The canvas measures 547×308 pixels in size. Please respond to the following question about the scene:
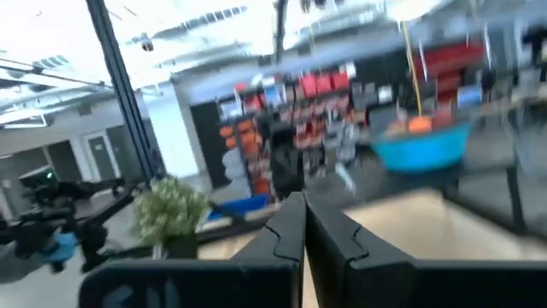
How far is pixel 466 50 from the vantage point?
13.678 feet

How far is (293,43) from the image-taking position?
4.30 m

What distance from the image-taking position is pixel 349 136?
2388mm

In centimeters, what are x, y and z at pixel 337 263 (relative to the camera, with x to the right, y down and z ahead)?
(1.5, 2.5, 6.4)

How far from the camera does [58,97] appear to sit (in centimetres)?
444.1

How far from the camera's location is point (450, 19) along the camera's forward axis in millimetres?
4137

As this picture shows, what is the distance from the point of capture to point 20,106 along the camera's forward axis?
14.469 ft

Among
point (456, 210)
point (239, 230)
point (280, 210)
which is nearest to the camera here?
point (280, 210)

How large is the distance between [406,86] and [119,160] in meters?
4.86

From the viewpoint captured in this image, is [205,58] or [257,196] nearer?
[257,196]

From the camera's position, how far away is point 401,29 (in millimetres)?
4256

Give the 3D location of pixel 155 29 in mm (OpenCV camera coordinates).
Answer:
(-1657, -1751, 3819)

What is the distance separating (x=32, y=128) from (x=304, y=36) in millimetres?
4626

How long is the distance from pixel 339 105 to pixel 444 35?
10.025ft

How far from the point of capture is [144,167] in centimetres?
74.0

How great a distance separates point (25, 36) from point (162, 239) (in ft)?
14.12

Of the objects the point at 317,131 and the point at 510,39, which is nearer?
the point at 317,131

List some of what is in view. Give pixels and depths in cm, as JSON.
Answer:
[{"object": "bowl", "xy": [423, 147], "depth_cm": 45.6}]
